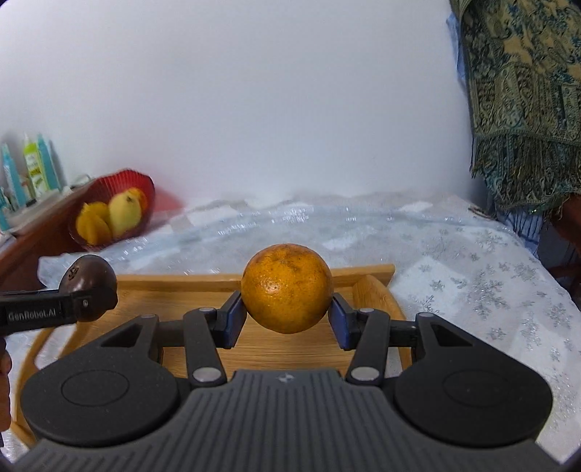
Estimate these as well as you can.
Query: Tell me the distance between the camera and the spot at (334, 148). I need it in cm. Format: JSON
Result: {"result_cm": 53.9}
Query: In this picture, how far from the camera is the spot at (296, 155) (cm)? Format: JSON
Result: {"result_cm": 55.6}
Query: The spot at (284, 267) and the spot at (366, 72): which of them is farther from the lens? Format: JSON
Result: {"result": "spot at (366, 72)"}
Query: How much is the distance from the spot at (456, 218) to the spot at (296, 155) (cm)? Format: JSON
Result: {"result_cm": 34.2}
